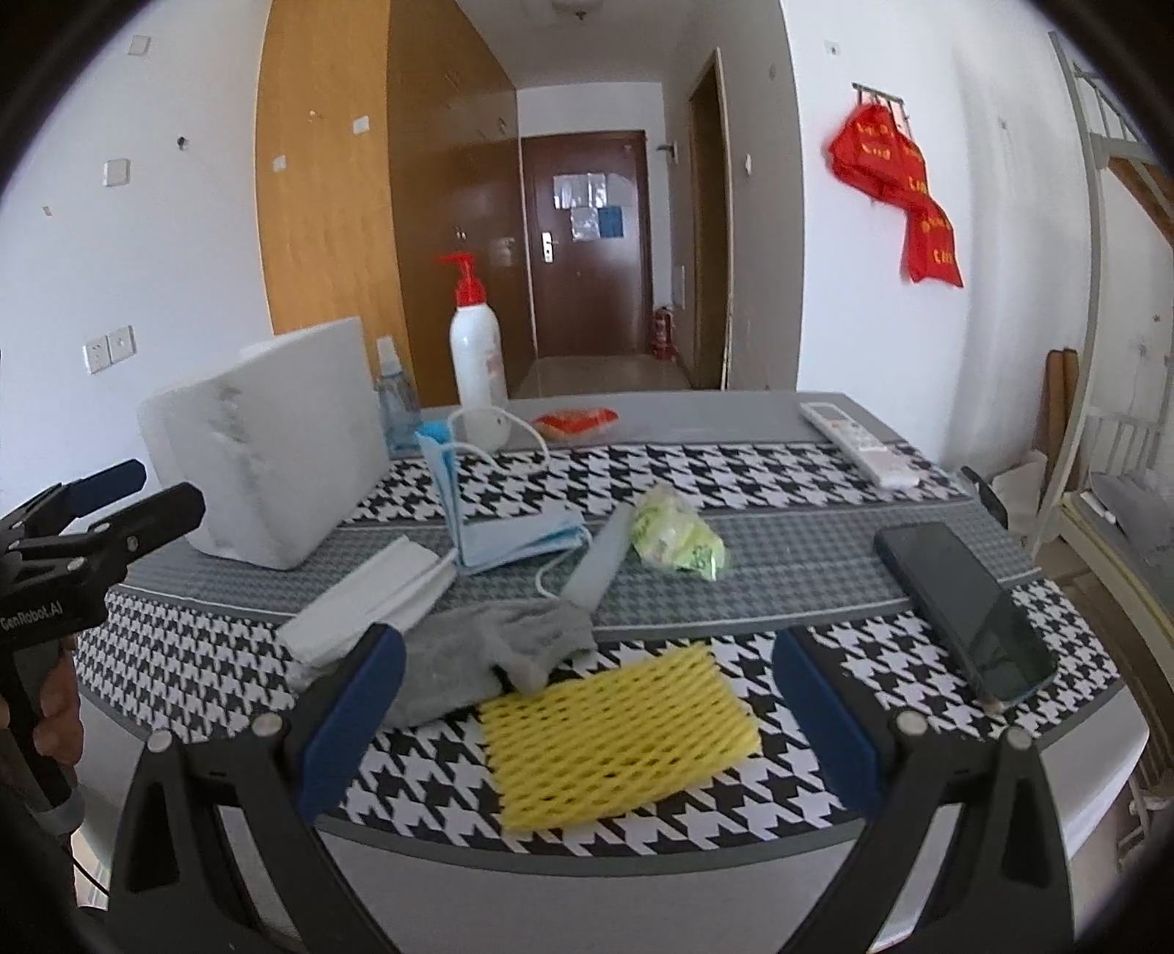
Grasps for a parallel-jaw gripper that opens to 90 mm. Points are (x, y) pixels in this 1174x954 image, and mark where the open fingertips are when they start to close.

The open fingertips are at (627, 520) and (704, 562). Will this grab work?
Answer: No

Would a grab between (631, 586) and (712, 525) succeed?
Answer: Yes

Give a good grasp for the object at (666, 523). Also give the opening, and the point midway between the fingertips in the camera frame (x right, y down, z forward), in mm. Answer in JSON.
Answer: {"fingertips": [[598, 548], [729, 536]], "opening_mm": 88, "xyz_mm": [51, 28, 289]}

